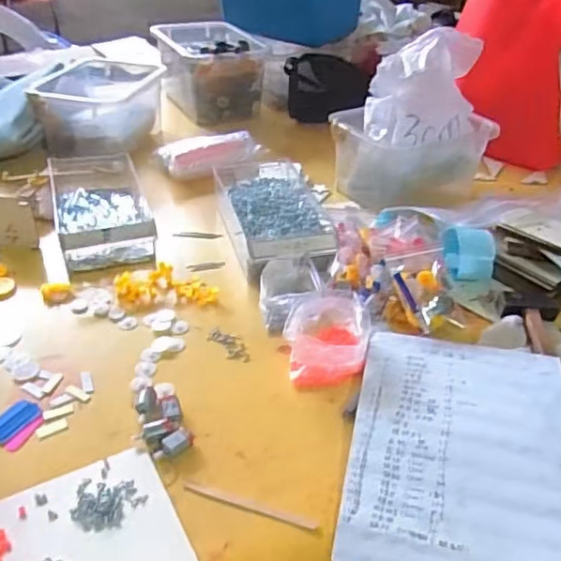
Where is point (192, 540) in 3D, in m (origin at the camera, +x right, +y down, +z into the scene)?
(-0.071, 0.211, 0.473)

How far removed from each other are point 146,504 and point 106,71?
0.983m

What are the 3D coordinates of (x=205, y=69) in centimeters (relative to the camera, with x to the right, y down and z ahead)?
(-15.2, -42.8, 118.9)

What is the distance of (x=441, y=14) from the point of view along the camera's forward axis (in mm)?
1591

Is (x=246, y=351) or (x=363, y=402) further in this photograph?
(x=246, y=351)

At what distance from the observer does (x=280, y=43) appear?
1310 millimetres

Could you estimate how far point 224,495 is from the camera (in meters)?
0.511

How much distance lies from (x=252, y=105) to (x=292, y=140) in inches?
4.75

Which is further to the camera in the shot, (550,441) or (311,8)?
(311,8)

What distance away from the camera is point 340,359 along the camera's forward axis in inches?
24.26

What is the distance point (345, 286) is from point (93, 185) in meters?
0.480

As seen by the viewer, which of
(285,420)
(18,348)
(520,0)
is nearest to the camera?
(285,420)

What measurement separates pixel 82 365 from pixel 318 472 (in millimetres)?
281

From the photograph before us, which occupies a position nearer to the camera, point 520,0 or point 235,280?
point 235,280

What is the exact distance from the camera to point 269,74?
133.4 centimetres

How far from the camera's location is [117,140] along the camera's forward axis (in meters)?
1.052

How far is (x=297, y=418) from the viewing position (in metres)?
0.585

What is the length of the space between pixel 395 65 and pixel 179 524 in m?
0.710

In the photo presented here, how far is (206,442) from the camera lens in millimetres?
558

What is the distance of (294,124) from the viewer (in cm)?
131.4

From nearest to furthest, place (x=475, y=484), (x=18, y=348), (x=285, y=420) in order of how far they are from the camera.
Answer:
(x=475, y=484) < (x=285, y=420) < (x=18, y=348)

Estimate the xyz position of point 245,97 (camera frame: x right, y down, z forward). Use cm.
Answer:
(-7.8, -40.4, 128.9)

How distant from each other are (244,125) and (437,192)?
0.497 metres
